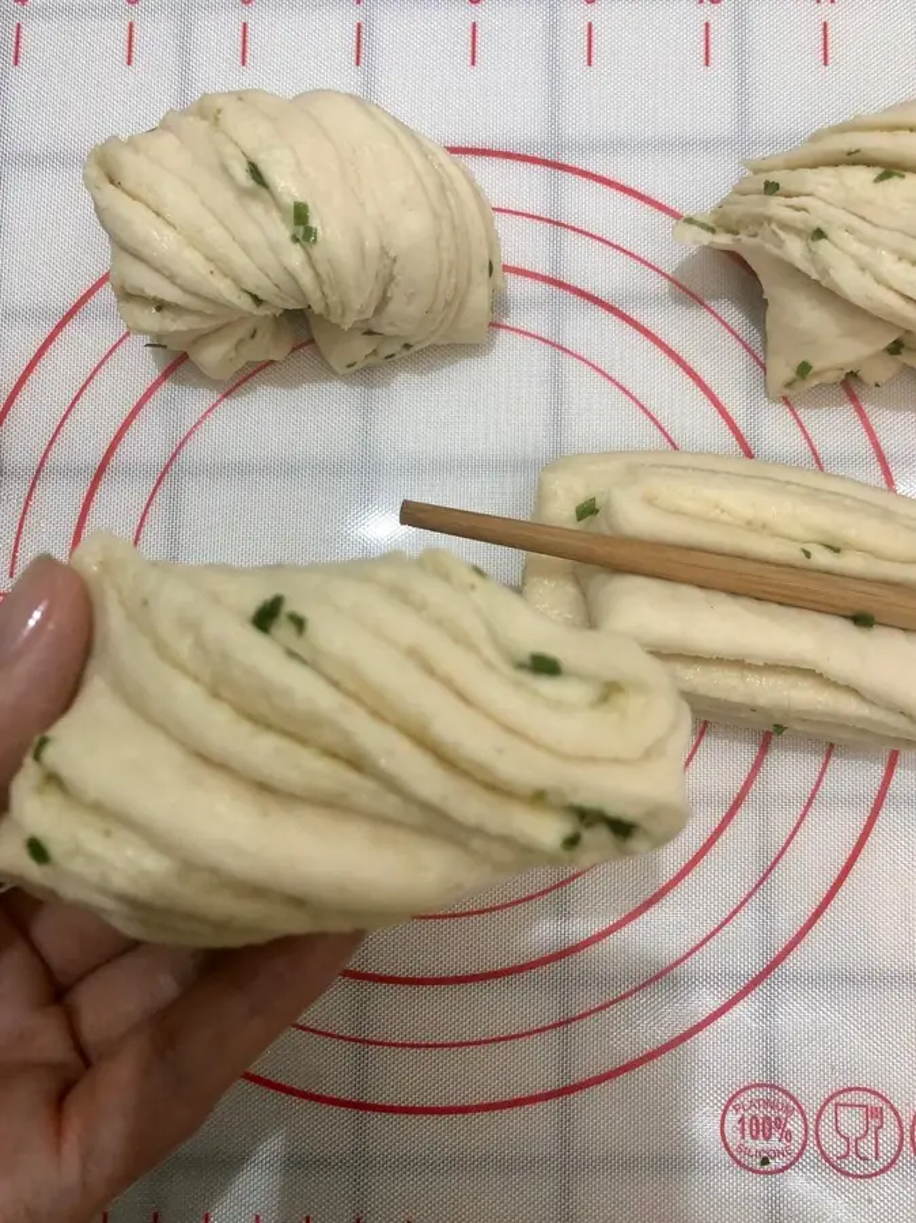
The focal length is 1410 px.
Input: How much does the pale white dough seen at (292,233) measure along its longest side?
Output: 3.3 in
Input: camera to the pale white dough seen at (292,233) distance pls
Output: 11.2 in
